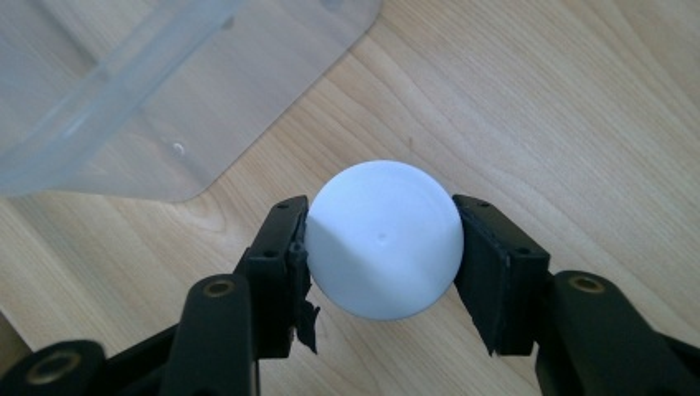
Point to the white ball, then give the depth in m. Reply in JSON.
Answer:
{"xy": [380, 240], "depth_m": 0.079}

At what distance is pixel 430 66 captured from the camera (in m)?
0.19

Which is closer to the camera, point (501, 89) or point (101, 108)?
point (101, 108)

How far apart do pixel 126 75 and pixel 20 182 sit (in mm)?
41

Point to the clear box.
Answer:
(124, 91)

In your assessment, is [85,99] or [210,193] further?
[210,193]

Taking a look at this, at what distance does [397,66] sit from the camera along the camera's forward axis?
0.19m

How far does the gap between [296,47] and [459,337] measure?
0.17m

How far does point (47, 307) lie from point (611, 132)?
1.025 ft

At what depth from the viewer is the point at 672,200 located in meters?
0.18

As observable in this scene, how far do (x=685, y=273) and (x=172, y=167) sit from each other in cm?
26.7

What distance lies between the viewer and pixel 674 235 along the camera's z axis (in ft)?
0.58

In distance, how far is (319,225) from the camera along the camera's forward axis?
0.264 ft

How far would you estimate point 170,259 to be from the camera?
0.19 m

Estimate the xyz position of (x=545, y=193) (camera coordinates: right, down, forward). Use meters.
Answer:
(0.099, -0.002, 0.181)

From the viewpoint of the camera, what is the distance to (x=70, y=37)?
21.0 cm

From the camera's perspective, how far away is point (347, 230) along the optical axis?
0.08 m

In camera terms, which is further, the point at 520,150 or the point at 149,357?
the point at 520,150

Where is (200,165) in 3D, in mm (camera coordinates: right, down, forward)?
(-81, -17, 195)
